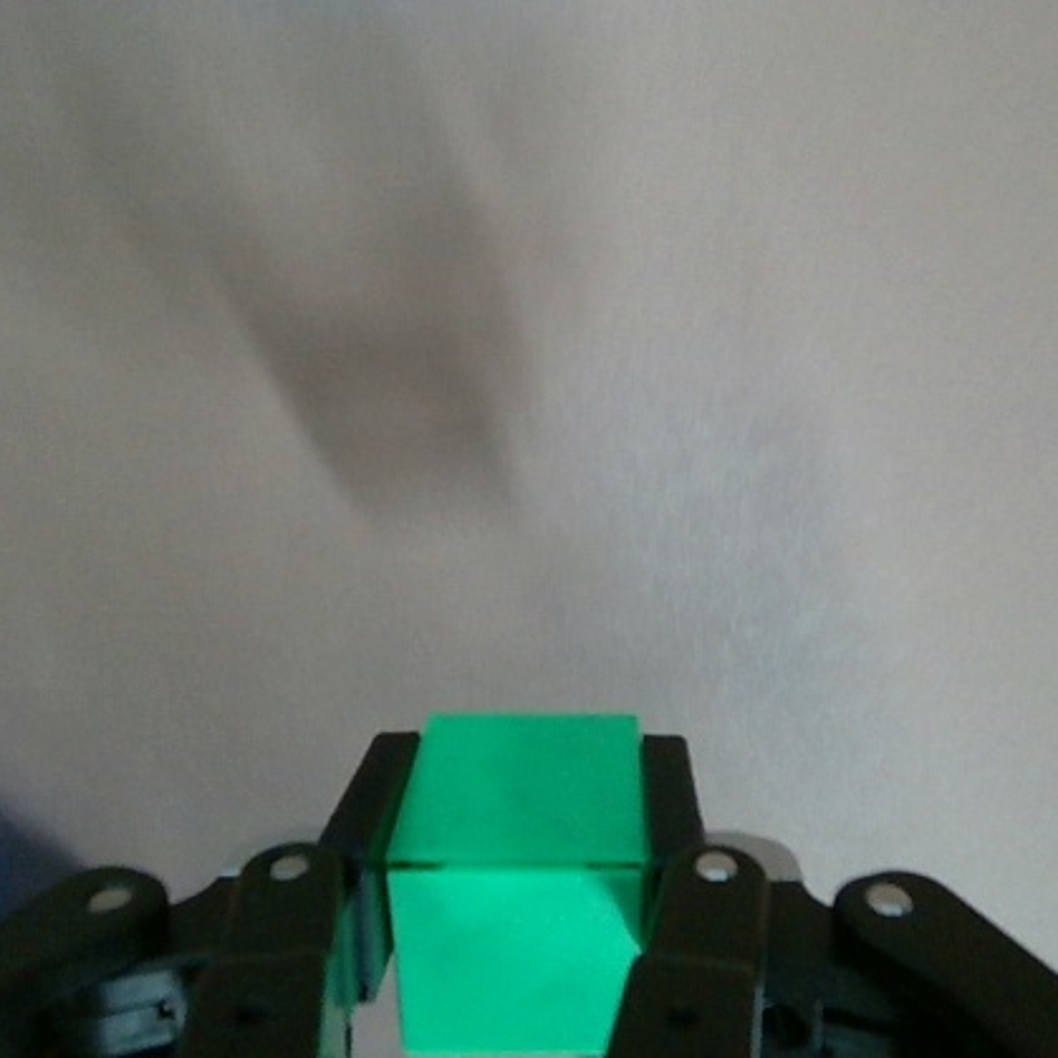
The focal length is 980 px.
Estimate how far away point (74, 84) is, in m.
0.18
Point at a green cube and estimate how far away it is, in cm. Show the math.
Position in the image: (513, 882)
Opposite edges: (387, 886), (650, 886)
Size in pixels = 650 - 387 = 263 px
True size ≈ 3.2 cm
Depth = focal length · true size / size in pixels = 980 · 3.2 / 263 = 11.9 cm
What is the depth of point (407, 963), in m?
0.12
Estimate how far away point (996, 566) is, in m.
0.23
